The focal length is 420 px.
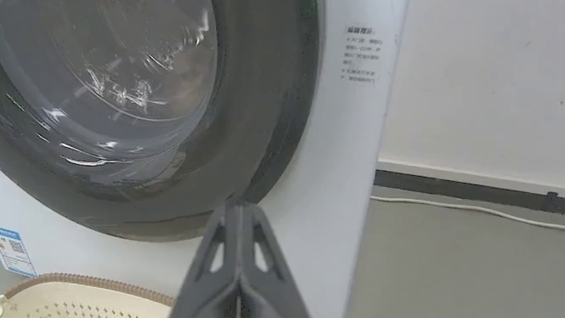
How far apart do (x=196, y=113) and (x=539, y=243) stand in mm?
791

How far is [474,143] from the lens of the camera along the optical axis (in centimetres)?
95.8

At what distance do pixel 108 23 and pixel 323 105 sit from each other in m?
0.26

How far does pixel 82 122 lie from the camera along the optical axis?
20.80 inches

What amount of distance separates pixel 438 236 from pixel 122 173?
692mm

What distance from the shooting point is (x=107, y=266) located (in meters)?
0.61

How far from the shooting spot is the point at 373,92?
388mm

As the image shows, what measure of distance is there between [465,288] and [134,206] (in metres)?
0.62

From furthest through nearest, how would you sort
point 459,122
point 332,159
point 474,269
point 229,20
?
point 459,122 > point 474,269 > point 332,159 > point 229,20

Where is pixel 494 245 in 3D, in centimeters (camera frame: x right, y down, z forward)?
(43.1, 17.8, 89.5)

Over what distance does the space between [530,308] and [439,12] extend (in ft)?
1.85

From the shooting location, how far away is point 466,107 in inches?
36.51

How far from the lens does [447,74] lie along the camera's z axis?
906mm

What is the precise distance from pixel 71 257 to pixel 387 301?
548 millimetres

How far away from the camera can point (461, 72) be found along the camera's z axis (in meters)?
0.90

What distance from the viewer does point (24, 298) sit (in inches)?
20.83

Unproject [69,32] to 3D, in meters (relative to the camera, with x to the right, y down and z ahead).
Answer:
(-0.255, -0.153, 0.482)

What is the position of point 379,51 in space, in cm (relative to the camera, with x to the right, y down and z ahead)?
(7.9, -9.0, 37.1)

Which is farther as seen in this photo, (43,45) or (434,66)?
(434,66)

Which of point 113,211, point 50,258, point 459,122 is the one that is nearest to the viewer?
point 113,211

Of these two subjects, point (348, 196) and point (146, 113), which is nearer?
point (348, 196)

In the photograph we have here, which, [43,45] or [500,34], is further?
[500,34]

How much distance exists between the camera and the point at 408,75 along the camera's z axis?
92.7 cm
